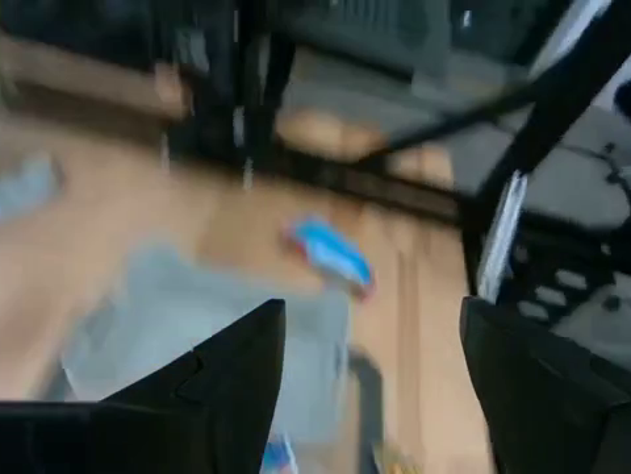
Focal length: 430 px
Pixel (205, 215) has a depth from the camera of 51 cm.
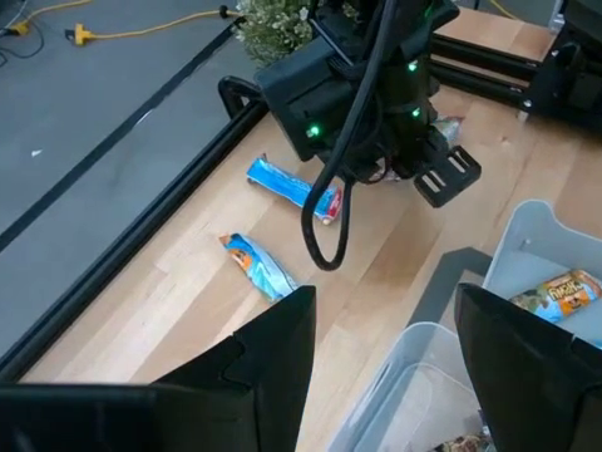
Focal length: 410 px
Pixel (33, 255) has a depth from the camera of 171 cm.
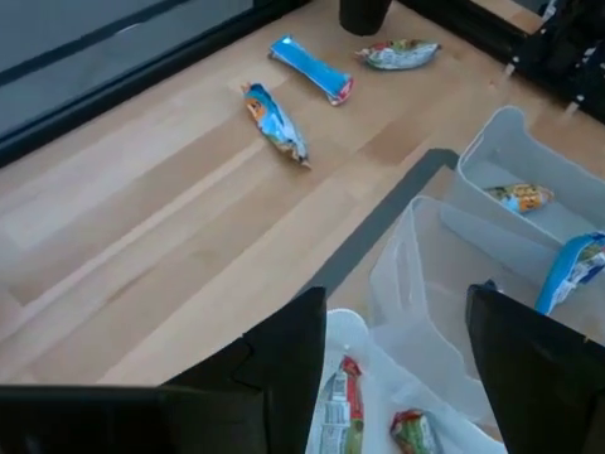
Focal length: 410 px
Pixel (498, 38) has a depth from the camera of 62 cm.
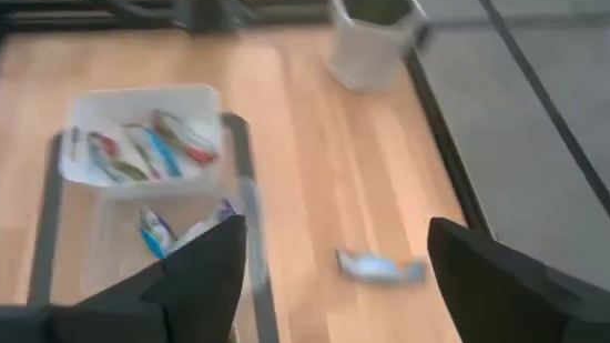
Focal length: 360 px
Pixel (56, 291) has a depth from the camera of 44 cm.
